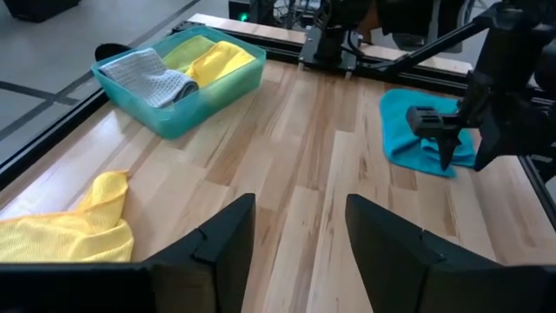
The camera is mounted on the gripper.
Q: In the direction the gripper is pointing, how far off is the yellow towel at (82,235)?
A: roughly 16.6 cm
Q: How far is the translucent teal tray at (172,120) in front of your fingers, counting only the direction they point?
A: roughly 32.4 cm
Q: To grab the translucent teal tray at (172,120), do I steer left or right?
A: left
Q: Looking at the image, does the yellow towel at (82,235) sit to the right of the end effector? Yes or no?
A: no
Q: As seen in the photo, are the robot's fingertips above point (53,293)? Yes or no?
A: yes
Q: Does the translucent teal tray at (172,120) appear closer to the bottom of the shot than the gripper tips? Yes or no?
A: no
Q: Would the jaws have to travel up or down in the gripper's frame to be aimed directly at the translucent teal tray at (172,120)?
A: down
